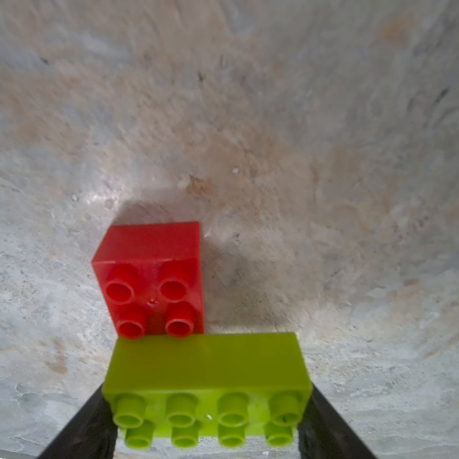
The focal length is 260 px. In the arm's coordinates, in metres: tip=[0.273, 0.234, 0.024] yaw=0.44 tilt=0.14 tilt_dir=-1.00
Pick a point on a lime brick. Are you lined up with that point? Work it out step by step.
Lime brick: pixel (205, 369)
Going straight down, the gripper lands at: (203, 389)
Error right in the image: about 0.001 m
Error up in the image: about 0.021 m
Image right, in the arm's axes = (cos(yaw), sin(yaw)) = (cos(0.44), sin(0.44)) = (0.905, 0.426)
Image up, in the arm's axes = (-sin(yaw), cos(yaw)) = (-0.426, 0.905)
Move = error right * image right + error up * image up = 0.001 * (0.905, 0.426) + 0.021 * (-0.426, 0.905) = (-0.008, 0.019) m
Target = tip + move = (0.273, 0.234) + (-0.008, 0.019) = (0.265, 0.253) m
Length of the move = sqrt((-0.008)^2 + 0.019^2) = 0.021 m
Lined up (within 0.02 m)? 0.021 >= 0.02, so no
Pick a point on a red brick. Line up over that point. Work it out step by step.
Red brick: pixel (152, 278)
Going straight down, the gripper lands at: (203, 389)
Error right in the image: about -0.015 m
Error up in the image: about 0.046 m
Image right, in the arm's axes = (cos(yaw), sin(yaw)) = (cos(0.44), sin(0.44)) = (0.905, 0.426)
Image up, in the arm's axes = (-sin(yaw), cos(yaw)) = (-0.426, 0.905)
Move = error right * image right + error up * image up = -0.015 * (0.905, 0.426) + 0.046 * (-0.426, 0.905) = (-0.033, 0.035) m
Target = tip + move = (0.273, 0.234) + (-0.033, 0.035) = (0.240, 0.269) m
Length of the move = sqrt((-0.033)^2 + 0.035^2) = 0.048 m
Lined up to begin with (within 0.02 m)? 0.048 >= 0.02, so no
